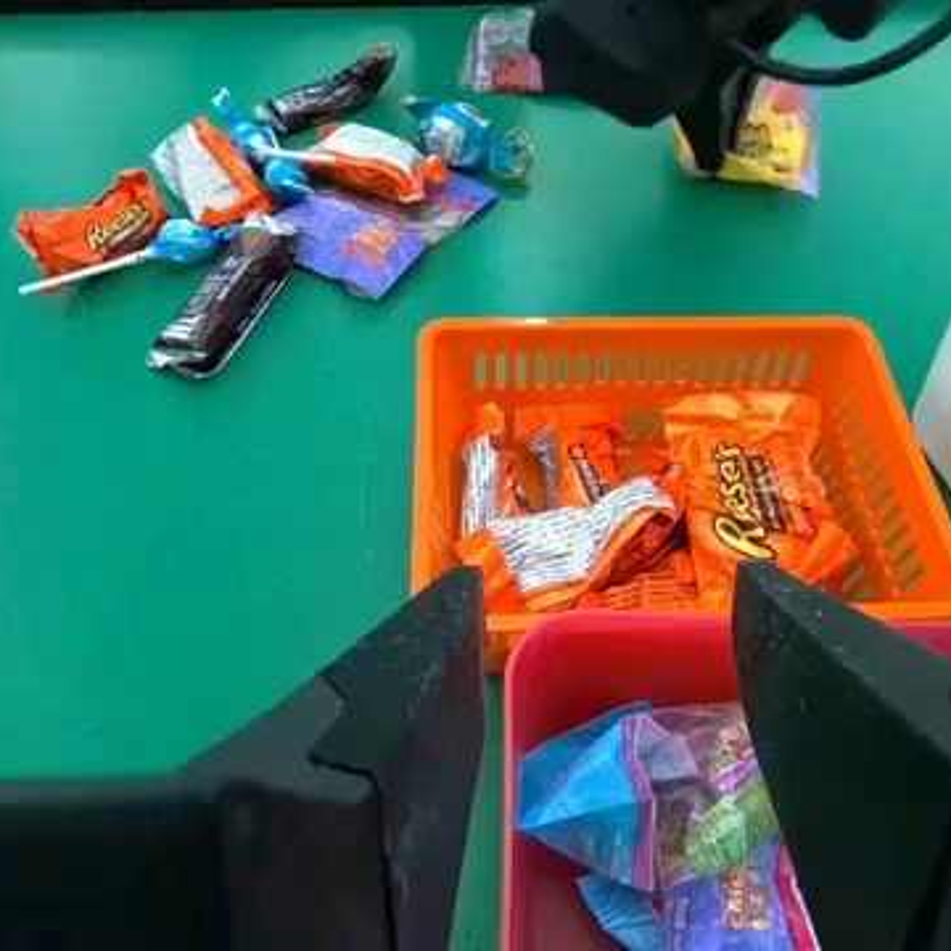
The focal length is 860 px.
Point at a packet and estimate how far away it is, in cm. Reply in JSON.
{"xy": [70, 239], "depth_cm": 35.8}
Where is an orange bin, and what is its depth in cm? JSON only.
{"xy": [529, 360], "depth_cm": 29.2}
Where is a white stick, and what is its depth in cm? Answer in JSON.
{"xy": [122, 262], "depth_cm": 36.6}
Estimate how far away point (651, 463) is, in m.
0.30
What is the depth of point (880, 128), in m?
0.47
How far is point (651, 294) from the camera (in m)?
0.38
